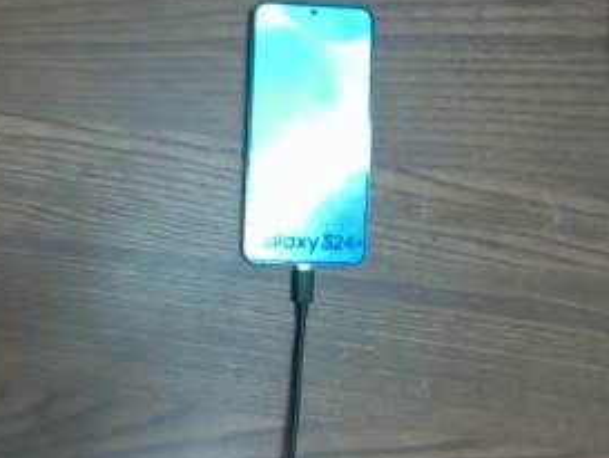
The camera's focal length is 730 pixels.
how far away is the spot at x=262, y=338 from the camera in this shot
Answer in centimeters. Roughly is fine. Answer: 45cm.
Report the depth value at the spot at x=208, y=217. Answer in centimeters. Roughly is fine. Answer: 44cm.
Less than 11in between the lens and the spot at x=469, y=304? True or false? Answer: False.
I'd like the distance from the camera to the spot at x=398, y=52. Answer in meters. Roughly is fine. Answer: 0.48m.
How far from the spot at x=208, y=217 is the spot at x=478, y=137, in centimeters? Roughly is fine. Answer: 18cm.
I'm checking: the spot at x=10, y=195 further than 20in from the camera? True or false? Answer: False.
